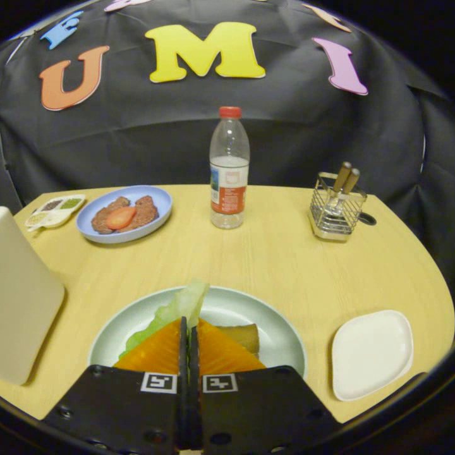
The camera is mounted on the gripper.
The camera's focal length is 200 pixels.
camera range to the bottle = 0.288 meters
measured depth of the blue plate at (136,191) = 0.489 meters
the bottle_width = 0.060 meters
